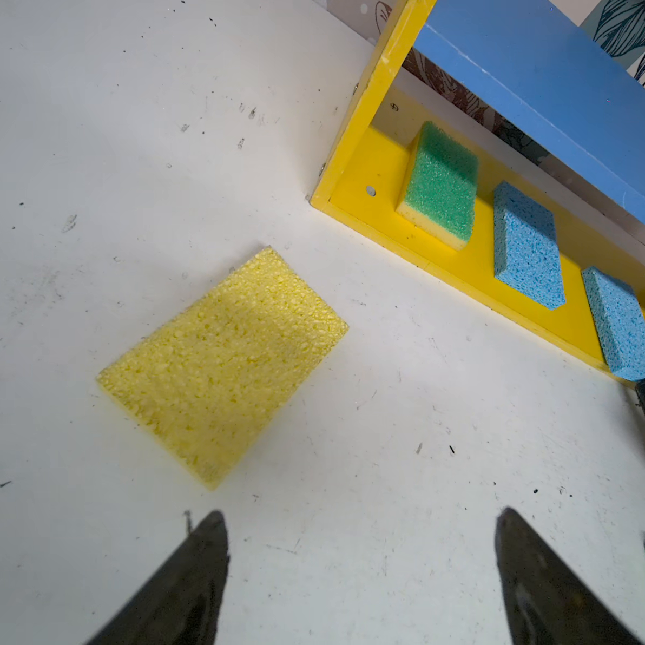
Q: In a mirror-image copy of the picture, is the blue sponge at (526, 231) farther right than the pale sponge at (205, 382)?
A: No
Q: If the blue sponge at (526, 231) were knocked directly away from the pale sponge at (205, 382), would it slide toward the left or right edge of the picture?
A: Right
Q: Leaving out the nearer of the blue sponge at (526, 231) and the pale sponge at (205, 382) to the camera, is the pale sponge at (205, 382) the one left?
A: No
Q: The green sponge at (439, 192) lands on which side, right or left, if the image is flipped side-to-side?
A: Left
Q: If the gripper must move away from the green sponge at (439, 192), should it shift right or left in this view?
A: Left
